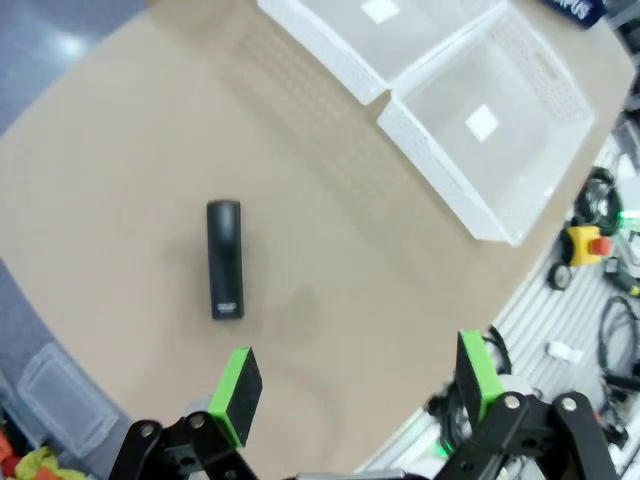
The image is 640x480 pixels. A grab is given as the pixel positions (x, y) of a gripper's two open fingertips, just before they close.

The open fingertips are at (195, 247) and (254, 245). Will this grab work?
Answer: Yes

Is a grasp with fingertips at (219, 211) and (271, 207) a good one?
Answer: No

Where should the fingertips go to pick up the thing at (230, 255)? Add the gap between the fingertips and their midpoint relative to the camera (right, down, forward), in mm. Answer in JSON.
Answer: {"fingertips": [[198, 263], [251, 261]], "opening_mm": 51, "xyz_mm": [-91, 16, 339]}

